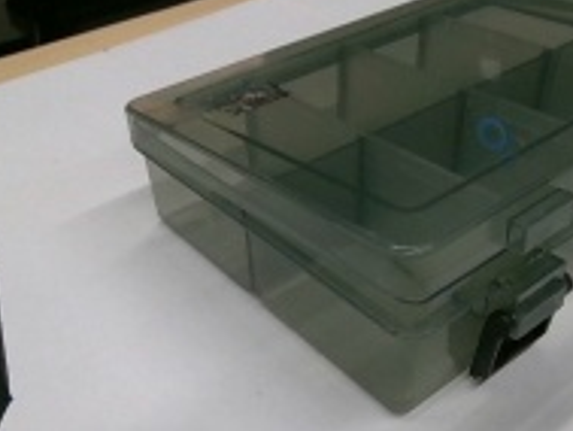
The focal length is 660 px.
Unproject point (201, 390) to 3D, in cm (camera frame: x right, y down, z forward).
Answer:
(-2.4, 5.0, 18.3)

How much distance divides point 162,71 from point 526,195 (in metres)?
0.26

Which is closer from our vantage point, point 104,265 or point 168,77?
point 104,265

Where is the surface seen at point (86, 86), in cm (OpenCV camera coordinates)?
(-11.0, -7.0, 36.3)

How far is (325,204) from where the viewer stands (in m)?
0.16

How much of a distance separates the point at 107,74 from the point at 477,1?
0.20m

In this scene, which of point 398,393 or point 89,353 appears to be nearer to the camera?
point 398,393

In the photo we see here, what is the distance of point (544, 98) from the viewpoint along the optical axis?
0.27m

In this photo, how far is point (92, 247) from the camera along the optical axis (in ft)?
0.79

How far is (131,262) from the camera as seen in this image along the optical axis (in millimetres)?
232

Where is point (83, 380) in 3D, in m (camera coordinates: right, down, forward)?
(-0.060, 0.048, 0.187)

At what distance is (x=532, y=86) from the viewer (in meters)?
0.26

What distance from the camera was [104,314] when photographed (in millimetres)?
211

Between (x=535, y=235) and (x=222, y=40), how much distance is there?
11.20 inches

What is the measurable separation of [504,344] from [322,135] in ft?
0.27

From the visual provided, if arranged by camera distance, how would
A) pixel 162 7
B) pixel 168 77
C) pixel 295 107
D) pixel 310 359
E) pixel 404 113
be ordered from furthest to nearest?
pixel 162 7
pixel 168 77
pixel 404 113
pixel 295 107
pixel 310 359

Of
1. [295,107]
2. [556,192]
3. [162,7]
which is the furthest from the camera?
[162,7]

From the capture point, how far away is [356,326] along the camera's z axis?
0.561ft

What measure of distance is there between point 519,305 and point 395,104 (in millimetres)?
121

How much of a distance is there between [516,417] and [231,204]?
98 mm

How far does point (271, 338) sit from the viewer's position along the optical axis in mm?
198

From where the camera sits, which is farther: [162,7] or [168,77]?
[162,7]

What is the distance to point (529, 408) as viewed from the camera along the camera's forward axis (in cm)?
17.3
